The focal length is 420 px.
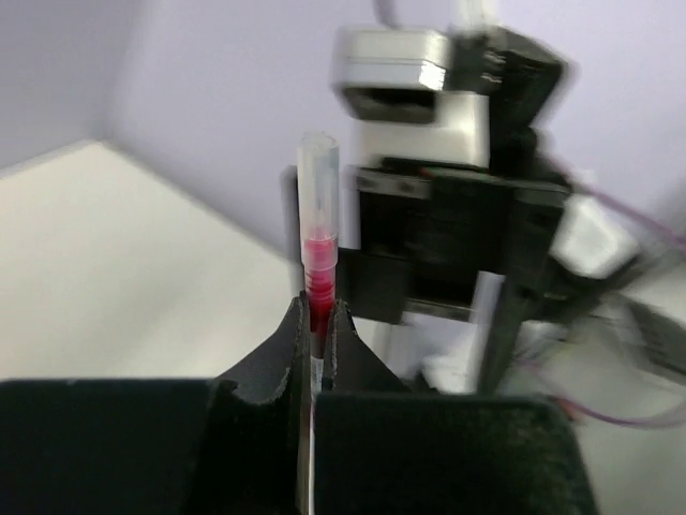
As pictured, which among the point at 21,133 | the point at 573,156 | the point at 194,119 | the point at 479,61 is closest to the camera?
the point at 479,61

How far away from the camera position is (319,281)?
133 millimetres

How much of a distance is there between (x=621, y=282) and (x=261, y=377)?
546 millimetres

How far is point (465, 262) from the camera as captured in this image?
21.9cm

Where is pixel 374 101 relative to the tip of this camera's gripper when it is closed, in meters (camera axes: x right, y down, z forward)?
(0.020, -0.087, 0.034)

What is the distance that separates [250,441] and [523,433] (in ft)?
0.104

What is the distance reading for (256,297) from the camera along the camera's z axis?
0.749 m

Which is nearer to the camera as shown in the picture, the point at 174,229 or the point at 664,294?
the point at 174,229

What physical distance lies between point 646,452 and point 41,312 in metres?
1.461

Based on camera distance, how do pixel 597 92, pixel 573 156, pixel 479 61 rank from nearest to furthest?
pixel 479 61 → pixel 597 92 → pixel 573 156

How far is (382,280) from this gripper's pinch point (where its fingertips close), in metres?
0.096

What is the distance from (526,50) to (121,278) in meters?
0.603

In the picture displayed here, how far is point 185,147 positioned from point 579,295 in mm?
764

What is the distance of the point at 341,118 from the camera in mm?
785

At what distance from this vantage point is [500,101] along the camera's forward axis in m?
0.229

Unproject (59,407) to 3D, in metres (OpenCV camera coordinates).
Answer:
(-0.022, 0.012, 0.033)

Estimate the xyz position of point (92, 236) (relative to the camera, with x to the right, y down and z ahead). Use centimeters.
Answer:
(-38.6, -3.7, 64.5)

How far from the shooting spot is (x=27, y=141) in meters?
0.628

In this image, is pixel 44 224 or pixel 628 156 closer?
pixel 44 224

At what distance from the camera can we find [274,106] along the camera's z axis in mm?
795

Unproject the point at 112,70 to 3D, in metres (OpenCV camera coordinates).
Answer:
(-0.391, -0.323, 0.707)

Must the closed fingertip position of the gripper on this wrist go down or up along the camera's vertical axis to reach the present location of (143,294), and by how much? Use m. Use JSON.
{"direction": "down", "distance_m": 0.034}

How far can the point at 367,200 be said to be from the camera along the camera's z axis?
0.221 meters

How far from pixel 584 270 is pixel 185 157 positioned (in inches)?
30.06

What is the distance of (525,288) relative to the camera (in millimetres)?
192

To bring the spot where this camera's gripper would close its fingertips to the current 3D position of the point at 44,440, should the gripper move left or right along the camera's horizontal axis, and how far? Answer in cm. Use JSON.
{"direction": "left", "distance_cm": 1.6}
